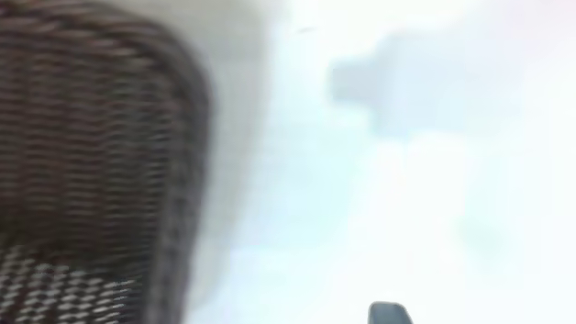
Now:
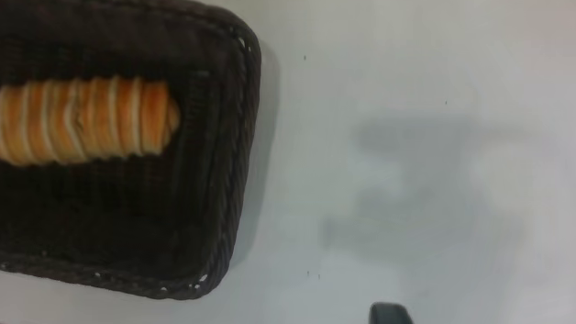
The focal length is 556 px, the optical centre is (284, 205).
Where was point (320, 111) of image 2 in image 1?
[317, 108]
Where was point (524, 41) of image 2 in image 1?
out of view
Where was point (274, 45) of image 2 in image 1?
[246, 1]
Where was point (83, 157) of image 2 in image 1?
out of view
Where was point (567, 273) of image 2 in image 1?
out of view
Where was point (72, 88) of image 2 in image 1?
out of view
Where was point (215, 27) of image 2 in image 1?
[116, 46]
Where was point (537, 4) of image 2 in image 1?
out of view
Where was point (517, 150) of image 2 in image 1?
out of view
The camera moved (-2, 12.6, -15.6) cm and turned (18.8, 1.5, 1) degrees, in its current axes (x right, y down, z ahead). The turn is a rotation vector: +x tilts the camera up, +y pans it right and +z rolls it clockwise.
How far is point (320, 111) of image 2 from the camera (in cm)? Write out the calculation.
Same point in image 1: (317, 108)
Lens distortion: small
With the camera's turn undone = (317, 108) rotated by (-18.8, -1.5, -1) degrees = (302, 292)
Disparity in y = 292 - 111 = 181 px
Pixels from centre = 292 - 205 = 87 px
Depth = (focal length * move down - pixels from centre * move ahead) / disparity = (556 * 12.6 - 87 * (-15.6)) / 181 = (7005.6 - (-1357.2)) / 181 = 8362.8 / 181 = 46.2 cm
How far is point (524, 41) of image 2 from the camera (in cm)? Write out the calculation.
Same point in image 1: out of view, so can't triangulate
Depth by eye ≈ 44.6 cm
